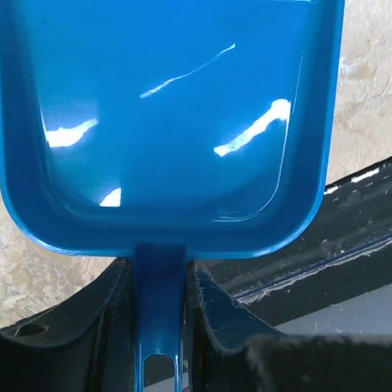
Question: Depth to the spot at pixel (377,86), please.
Answer: 20.2 cm

Question: Can you measure the spot at pixel (335,289) to the dustpan at (163,123)?
Answer: 21.9 cm

Question: depth of the spot at pixel (335,289)
Answer: 28.2 cm

Question: What's the z-distance of the dustpan at (163,123) from the camera?
Answer: 13.1 cm

Question: Measure the straight-line distance from the spot at pixel (129,100) to the spot at pixel (380,325).
Answer: 30.6 cm

Question: quick check: the spot at pixel (129,100) or the spot at pixel (380,325) closer to cam?
Answer: The spot at pixel (129,100)

Question: Can you tell me whether the spot at pixel (347,274) or the spot at pixel (251,225) is closer to the camera?
Answer: The spot at pixel (251,225)

Question: What's the z-distance of the spot at pixel (300,180) from the camera?
Answer: 13.1 cm

